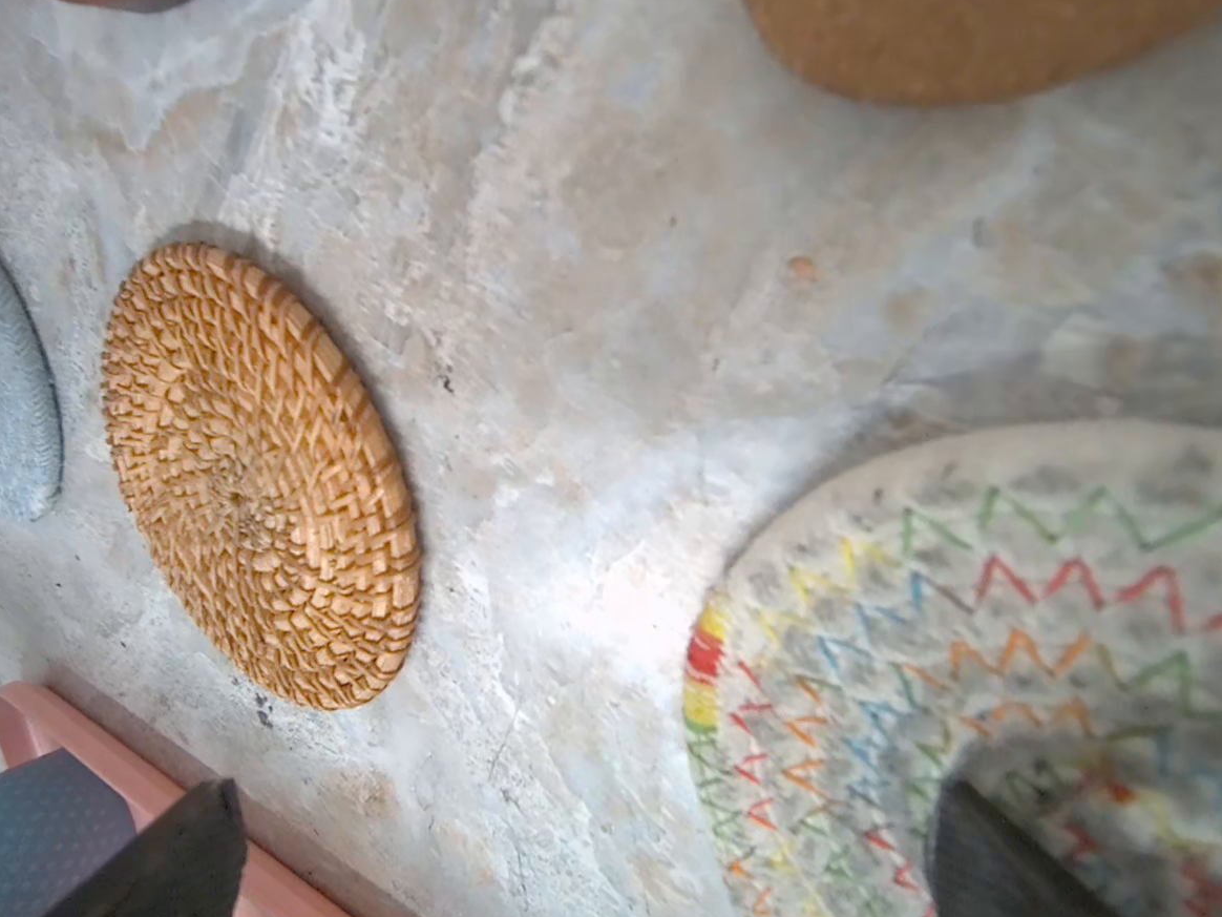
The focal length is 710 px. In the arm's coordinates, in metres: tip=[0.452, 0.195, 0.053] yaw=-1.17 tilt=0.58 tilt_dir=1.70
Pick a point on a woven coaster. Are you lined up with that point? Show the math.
Woven coaster: pixel (262, 490)
Going straight down, the gripper lands at: (660, 684)
Error right in the picture ≈ -0.096 m
Error up in the picture ≈ 0.014 m
Picture right, in the arm's axes = (cos(yaw), sin(yaw)) = (cos(-1.17), sin(-1.17)) = (0.390, -0.921)
Picture up, in the arm's axes = (-sin(yaw), cos(yaw)) = (0.921, 0.390)
Move = error right * picture right + error up * picture up = -0.096 * (0.390, -0.921) + 0.014 * (0.921, 0.390) = (-0.025, 0.094) m
New position = tip + move = (0.452, 0.195) + (-0.025, 0.094) = (0.427, 0.289) m
Distance to move = sqrt((-0.025)^2 + 0.094^2) = 0.097 m
Lined up (within 0.02 m)? 0.097 >= 0.02, so no
